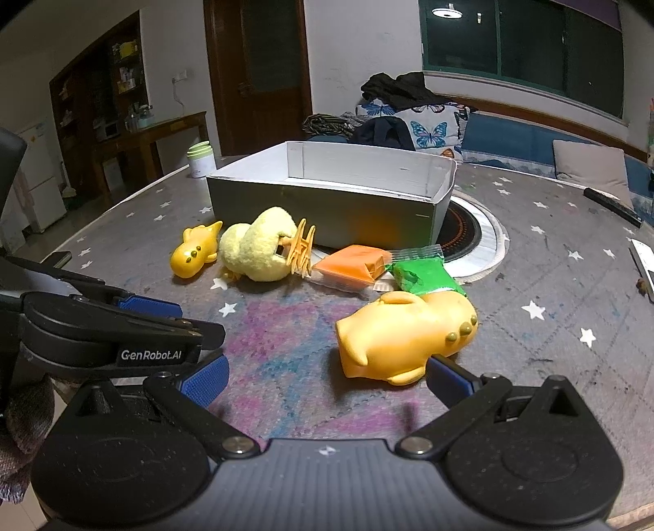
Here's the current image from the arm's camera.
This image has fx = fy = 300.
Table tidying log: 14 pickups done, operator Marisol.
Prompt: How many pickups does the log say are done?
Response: The log says 14 pickups are done.

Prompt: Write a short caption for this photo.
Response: A black robot gripper reaches toward toys and small packets on a star-patterned table.

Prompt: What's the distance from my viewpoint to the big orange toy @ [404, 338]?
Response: About 16.6 cm.

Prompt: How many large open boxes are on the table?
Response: There is one large open box on the table.

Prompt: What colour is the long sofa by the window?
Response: Blue

